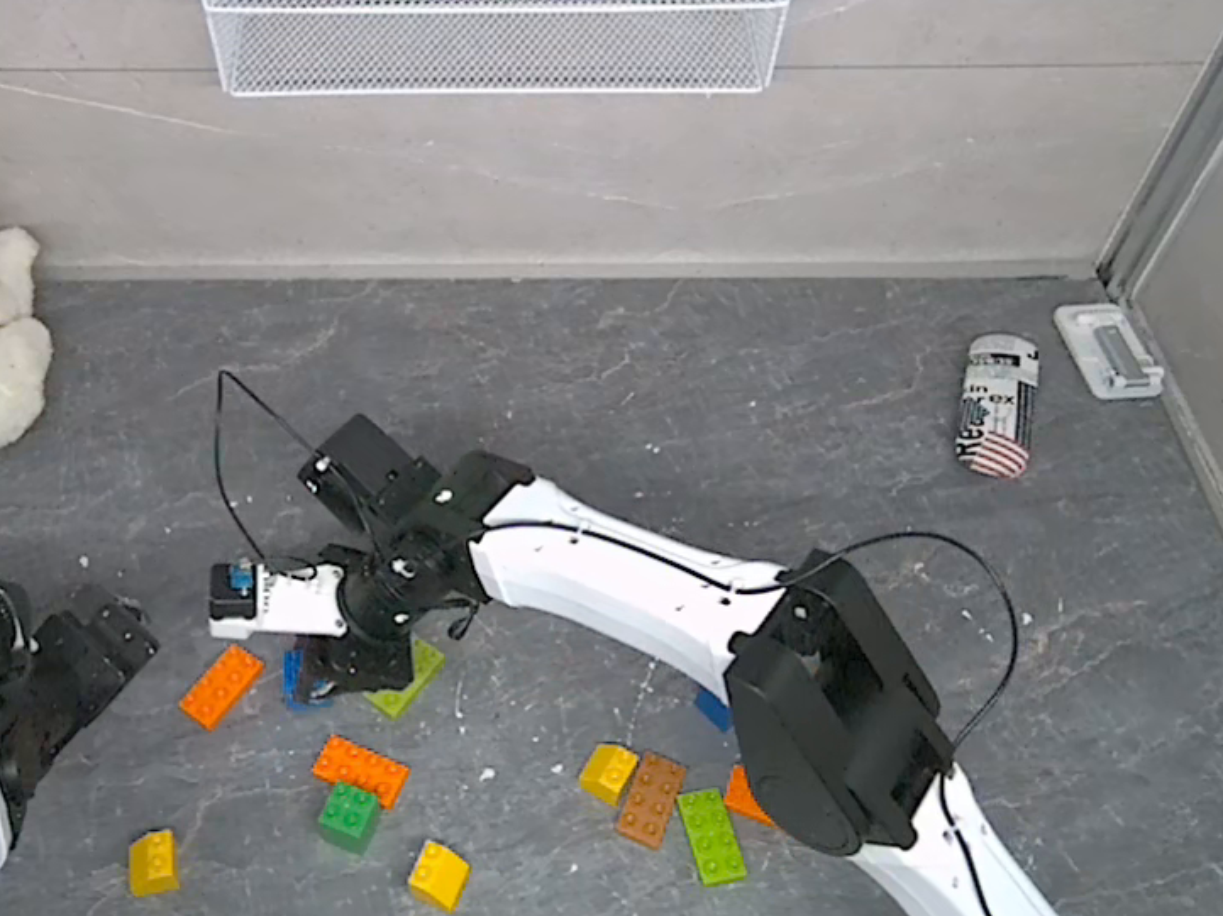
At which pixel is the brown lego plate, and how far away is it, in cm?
(659, 784), 89.4 cm
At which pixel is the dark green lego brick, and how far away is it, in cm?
(349, 816), 85.0 cm
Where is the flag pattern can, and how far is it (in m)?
(1000, 369), 1.112 m
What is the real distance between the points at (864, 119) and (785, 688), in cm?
72.0
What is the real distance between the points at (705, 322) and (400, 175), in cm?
32.8
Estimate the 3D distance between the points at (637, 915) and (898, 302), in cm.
65.3
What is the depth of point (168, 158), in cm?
116.7
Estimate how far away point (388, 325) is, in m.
1.197
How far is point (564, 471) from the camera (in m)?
1.081
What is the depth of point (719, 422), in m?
1.116
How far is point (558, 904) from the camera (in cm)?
85.0
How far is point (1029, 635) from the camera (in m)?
0.983
